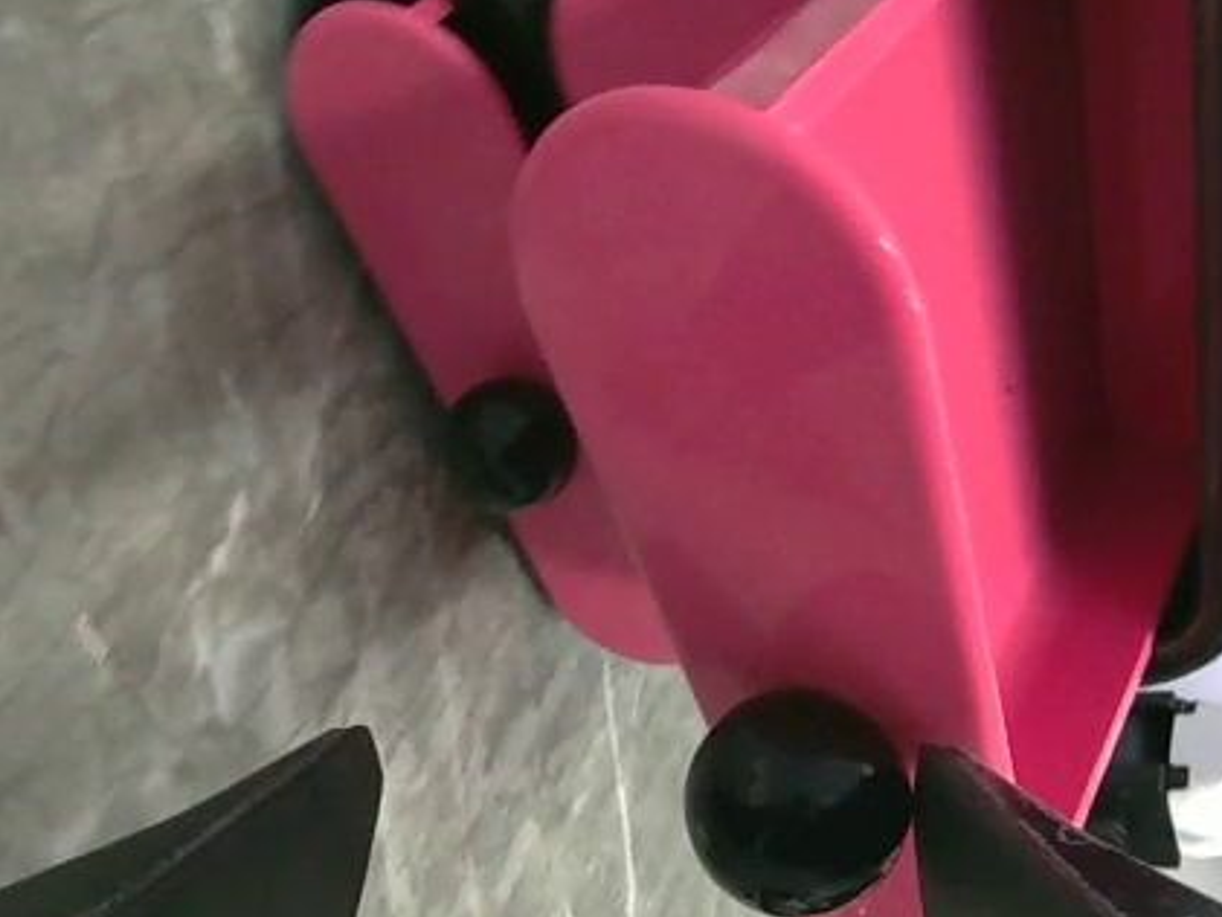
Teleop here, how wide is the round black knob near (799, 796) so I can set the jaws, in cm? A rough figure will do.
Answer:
3
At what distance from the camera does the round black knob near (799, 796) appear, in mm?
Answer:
146
